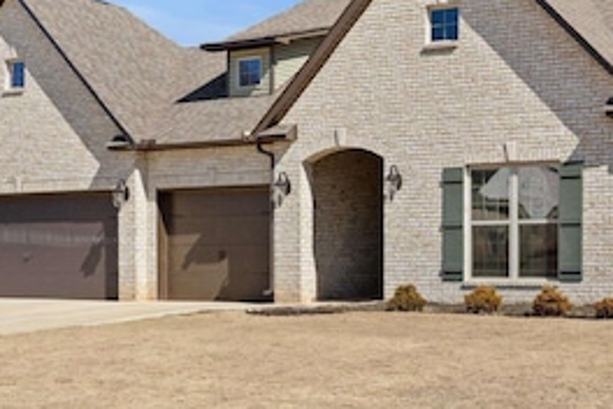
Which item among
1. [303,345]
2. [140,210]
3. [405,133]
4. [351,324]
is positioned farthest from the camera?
[140,210]

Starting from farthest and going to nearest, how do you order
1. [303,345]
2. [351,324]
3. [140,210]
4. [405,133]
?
[140,210]
[405,133]
[351,324]
[303,345]

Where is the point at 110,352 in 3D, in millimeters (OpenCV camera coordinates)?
(-2349, 1765, 14232)

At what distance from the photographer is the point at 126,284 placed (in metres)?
25.1

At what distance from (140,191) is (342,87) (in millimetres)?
5912

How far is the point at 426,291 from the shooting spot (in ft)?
66.8

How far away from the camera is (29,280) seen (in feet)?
89.5

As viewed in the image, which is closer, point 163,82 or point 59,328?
point 59,328

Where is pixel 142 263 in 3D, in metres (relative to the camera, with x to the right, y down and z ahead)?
(-3.47, 1.25, 25.05)

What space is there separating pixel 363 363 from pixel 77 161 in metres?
14.6

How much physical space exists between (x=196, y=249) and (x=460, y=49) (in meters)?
7.88

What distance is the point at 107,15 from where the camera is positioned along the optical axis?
2956 centimetres

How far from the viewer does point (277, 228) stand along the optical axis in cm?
2264

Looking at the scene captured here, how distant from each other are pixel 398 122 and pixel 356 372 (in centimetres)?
929

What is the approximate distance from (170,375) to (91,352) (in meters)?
2.37

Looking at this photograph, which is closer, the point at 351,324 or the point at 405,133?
the point at 351,324

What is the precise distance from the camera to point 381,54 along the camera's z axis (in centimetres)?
2099

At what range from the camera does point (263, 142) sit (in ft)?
75.1

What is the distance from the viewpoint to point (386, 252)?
20.9 meters

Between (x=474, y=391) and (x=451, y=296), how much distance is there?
30.4 feet

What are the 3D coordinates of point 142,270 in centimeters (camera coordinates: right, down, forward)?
(-347, 139, 2506)

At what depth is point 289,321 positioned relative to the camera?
1773cm

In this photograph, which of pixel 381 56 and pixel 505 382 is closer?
pixel 505 382
